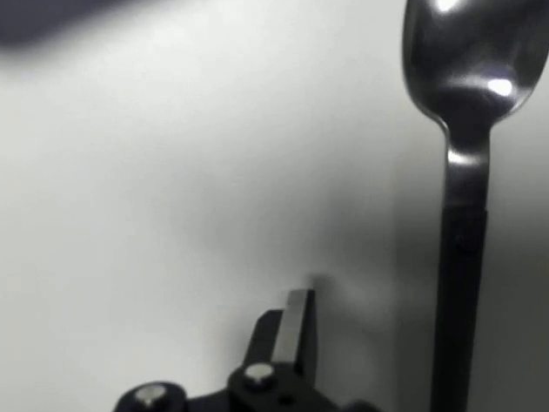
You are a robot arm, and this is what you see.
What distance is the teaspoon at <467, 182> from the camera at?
162 mm.

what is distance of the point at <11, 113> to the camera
166 mm.

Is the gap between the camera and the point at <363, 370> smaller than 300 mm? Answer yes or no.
Yes.

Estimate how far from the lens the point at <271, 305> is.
175 mm.

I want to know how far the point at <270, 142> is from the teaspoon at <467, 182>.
56 mm.

